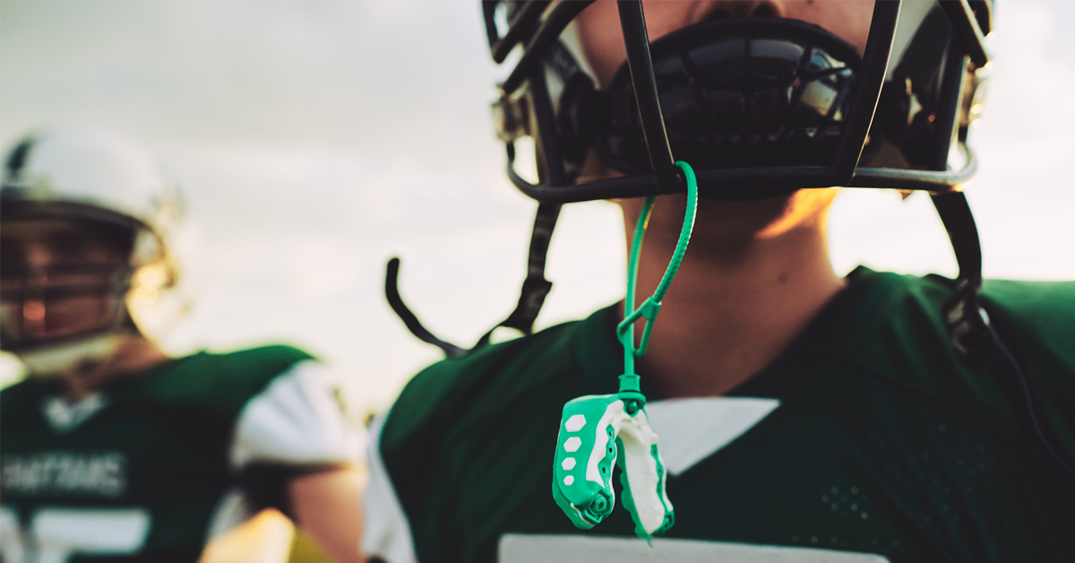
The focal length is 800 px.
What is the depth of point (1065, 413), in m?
0.414
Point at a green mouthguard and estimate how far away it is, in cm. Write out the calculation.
Location: (620, 417)
Edges: (597, 524), (682, 161)
Apparent size = sqrt((682 - 597)**2 + (524 - 161)**2) = 373 px
True size ~ 16.9 cm
Distance = focal length * true size / apparent size = 800 * 16.9 / 373 = 36.2 cm
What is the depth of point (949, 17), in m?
0.452
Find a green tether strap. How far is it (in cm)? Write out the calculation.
Location: (655, 298)
Edges: (629, 412), (684, 162)
Apparent size = sqrt((684 - 629)**2 + (412 - 162)**2) = 256 px
True size ~ 12.0 cm
Distance = focal length * true size / apparent size = 800 * 12.0 / 256 = 37.5 cm
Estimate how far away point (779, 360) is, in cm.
47.9
